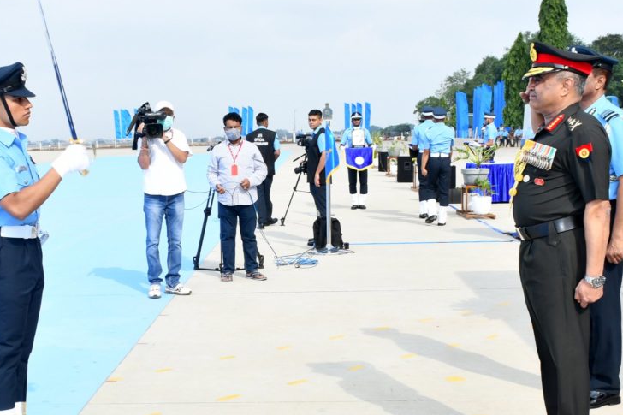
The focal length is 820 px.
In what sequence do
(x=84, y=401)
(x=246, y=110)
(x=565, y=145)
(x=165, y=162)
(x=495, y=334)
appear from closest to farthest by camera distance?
(x=565, y=145), (x=84, y=401), (x=495, y=334), (x=165, y=162), (x=246, y=110)

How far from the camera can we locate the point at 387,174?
28.7m

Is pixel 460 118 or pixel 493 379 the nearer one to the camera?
pixel 493 379

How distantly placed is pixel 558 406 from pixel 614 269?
1367mm

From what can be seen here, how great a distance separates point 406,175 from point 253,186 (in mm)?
14730

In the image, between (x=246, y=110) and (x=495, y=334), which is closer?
(x=495, y=334)

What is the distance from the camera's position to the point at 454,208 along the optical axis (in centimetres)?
1654

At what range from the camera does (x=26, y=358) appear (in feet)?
13.7

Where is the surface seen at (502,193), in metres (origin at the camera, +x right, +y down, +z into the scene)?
(3.98, -0.28, 17.20)

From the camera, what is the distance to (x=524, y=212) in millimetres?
3942

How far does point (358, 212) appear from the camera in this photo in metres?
16.4

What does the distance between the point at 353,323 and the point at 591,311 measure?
246cm

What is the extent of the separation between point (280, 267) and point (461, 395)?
5.16 meters

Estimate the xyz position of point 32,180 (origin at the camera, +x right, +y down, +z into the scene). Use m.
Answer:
(-1.44, -0.14, 4.20)

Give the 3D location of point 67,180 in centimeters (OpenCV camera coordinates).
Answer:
(-923, -104, 3075)

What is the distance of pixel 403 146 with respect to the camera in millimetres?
31758

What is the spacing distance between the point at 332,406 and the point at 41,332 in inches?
123

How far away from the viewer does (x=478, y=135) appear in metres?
35.9

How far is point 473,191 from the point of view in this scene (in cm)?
1497

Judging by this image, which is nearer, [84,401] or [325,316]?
[84,401]

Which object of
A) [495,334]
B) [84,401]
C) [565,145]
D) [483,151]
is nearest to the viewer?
[565,145]

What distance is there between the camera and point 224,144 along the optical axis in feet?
31.0

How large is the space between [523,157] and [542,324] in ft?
2.63
